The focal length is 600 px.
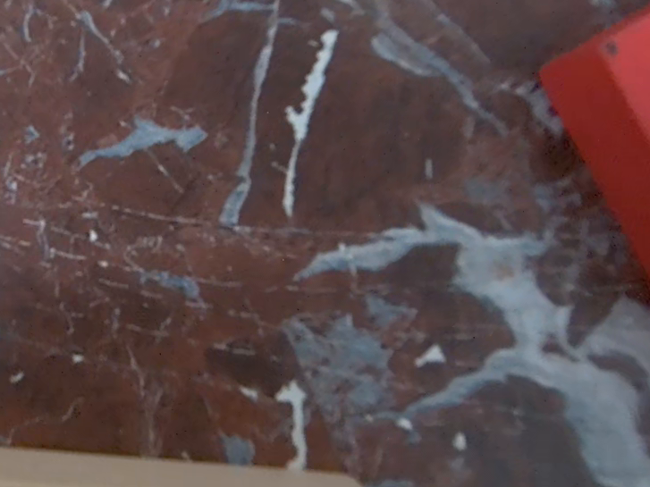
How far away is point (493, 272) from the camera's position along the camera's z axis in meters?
0.122

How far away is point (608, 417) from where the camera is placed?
5.07 inches

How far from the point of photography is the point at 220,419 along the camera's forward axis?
0.106m

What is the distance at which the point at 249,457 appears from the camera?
0.353ft

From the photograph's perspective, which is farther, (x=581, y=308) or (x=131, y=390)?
(x=581, y=308)

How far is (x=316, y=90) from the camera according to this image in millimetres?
112

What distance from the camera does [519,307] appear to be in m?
0.124

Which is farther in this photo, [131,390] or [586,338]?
[586,338]

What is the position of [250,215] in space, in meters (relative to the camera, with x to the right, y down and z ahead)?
(-0.013, -0.004, 0.108)

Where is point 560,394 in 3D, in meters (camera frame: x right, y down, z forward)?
(0.037, 0.023, 0.126)

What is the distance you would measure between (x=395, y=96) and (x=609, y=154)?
1.36 inches

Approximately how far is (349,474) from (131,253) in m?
0.050

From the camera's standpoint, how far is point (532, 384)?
0.408 feet

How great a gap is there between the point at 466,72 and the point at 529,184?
0.021m

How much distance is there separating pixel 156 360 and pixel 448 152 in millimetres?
62

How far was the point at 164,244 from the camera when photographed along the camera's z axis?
10.3 centimetres

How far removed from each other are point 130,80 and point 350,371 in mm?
60

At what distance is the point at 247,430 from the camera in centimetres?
10.8

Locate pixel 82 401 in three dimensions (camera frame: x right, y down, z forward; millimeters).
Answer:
(-40, 25, 98)

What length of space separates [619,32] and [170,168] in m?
0.073

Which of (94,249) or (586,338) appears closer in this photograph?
(94,249)
